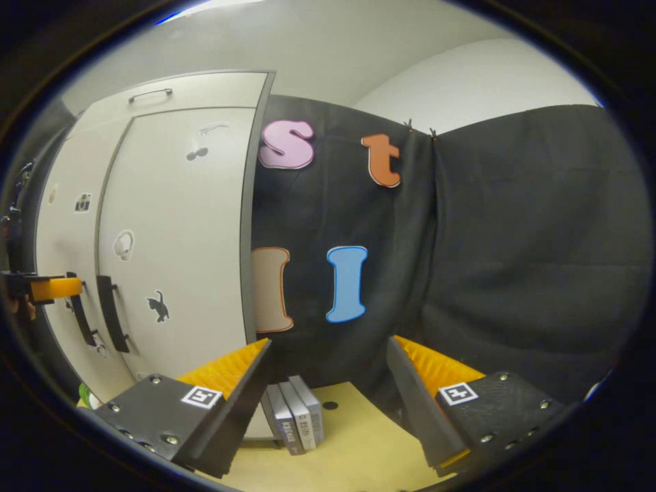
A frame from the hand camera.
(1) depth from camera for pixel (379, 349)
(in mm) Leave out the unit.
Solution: 810
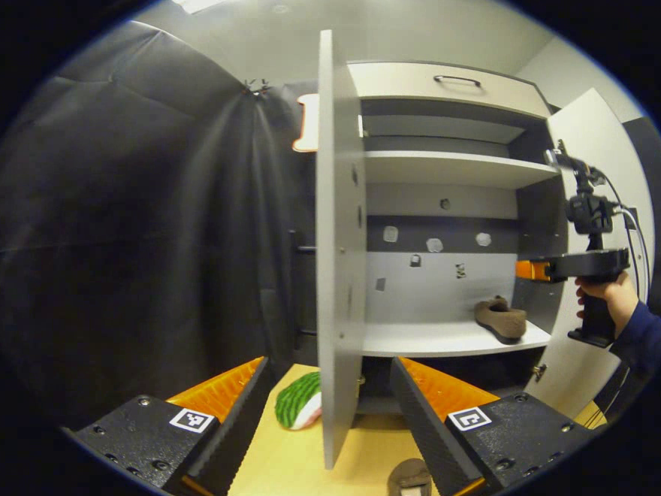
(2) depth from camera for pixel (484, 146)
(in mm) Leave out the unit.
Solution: 581
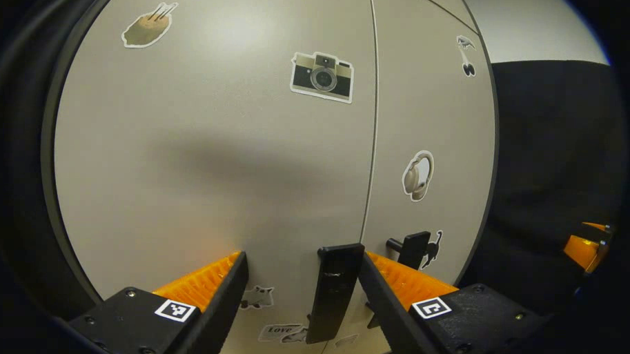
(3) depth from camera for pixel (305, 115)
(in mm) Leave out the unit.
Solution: 148
